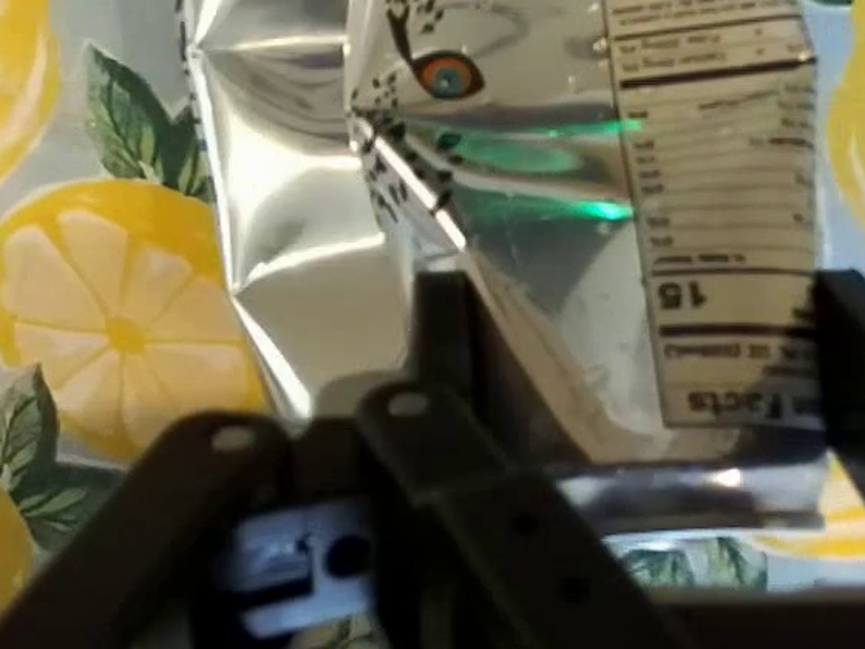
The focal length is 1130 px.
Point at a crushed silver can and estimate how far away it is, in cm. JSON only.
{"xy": [578, 37], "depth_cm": 15.9}
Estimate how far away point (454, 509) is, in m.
0.098
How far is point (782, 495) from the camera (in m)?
0.148
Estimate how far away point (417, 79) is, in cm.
16.4
